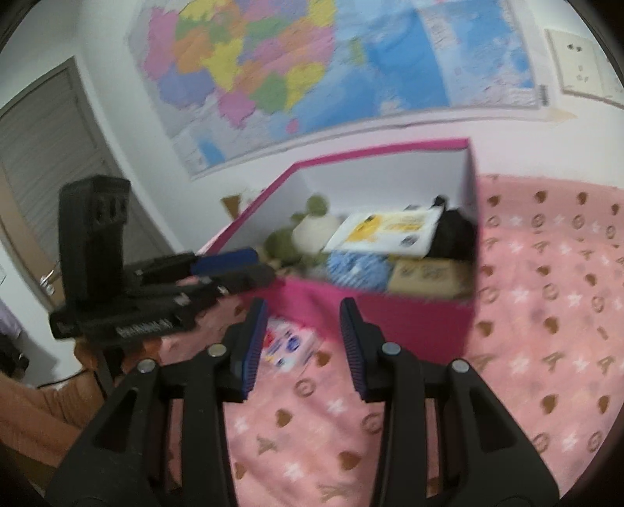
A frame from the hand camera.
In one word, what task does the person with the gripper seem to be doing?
Tidying
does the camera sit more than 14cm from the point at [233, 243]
yep
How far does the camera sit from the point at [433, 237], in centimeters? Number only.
22.2
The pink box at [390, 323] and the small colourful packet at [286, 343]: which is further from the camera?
small colourful packet
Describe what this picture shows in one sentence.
Two black grippers are near an open pink box filled with assorted items on a pink patterned cloth, with a colourful map on the wall behind.
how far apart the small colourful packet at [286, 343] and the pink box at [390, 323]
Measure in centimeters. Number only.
12.2
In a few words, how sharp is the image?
Slightly blurry overall
